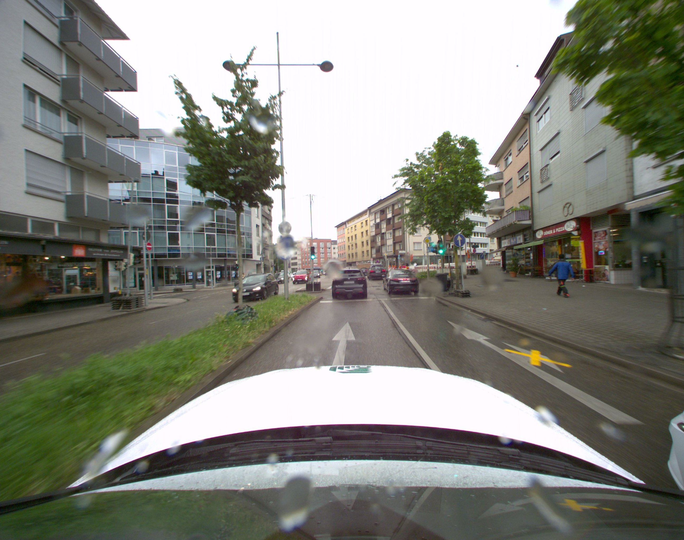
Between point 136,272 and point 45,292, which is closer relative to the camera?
point 45,292

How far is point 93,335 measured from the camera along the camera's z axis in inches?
284

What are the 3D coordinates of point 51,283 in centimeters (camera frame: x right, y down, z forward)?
(-1575, 80, 1363)

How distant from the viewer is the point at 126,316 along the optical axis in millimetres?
11353

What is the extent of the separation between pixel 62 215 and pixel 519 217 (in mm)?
28310

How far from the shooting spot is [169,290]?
95.3 ft

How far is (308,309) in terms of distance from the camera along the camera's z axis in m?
9.67

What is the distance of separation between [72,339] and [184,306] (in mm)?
6346

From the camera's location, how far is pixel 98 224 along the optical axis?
14.1m

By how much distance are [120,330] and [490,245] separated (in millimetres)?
73030

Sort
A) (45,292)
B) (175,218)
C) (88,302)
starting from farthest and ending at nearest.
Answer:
(175,218) > (88,302) > (45,292)

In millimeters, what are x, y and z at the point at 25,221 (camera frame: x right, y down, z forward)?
(-13828, -2010, 11004)

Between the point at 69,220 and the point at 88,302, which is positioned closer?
the point at 69,220

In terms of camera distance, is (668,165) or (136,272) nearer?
(668,165)

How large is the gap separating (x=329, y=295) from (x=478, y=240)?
2299 inches

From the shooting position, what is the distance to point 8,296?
10.8m

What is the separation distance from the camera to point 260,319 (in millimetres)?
6446

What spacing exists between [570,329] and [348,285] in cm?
843

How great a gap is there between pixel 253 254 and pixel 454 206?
108ft

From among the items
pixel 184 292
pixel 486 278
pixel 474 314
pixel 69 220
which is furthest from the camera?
pixel 184 292

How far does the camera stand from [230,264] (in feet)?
111

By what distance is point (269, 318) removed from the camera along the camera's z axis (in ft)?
21.8

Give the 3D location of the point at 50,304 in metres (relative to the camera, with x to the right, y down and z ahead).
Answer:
(-13.94, 1.68, 12.04)
